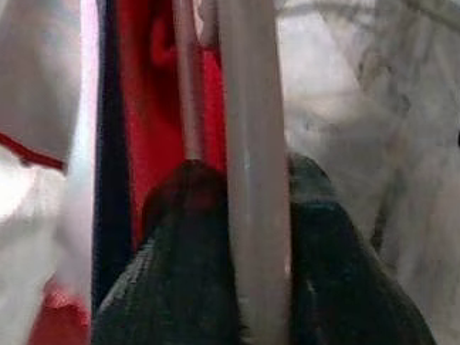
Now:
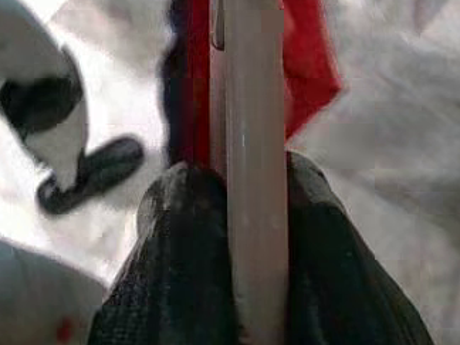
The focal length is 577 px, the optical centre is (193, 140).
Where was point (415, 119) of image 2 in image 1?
hidden
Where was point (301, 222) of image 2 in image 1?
on the gripper
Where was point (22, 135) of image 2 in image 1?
out of view
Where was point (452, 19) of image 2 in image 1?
hidden
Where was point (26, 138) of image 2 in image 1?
out of view
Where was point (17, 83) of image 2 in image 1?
out of view
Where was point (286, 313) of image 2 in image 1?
on the gripper
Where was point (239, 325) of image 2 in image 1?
on the gripper
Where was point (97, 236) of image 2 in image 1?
out of view
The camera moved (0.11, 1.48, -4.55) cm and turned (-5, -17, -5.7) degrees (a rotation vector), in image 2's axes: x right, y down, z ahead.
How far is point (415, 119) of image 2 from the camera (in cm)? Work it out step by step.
In image 1: hidden, so can't triangulate
Depth ≈ 93.5 cm
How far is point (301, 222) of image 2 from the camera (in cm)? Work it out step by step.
In image 1: it moves with the camera, so can't triangulate
Depth ≈ 6.8 cm
